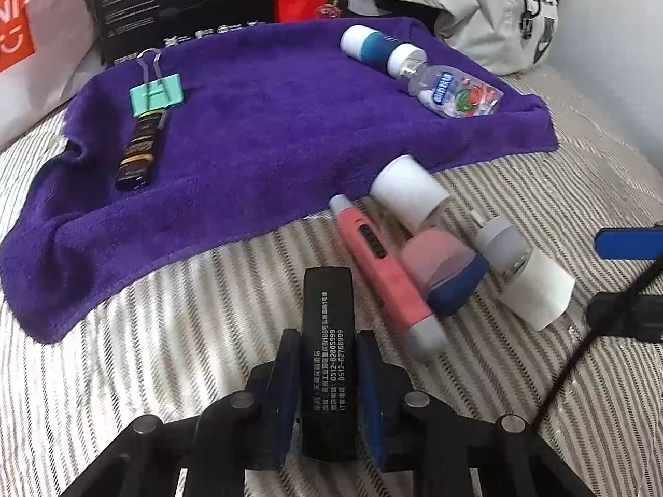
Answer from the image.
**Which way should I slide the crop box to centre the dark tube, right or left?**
left

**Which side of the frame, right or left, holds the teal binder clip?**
left

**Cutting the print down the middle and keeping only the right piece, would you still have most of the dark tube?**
no

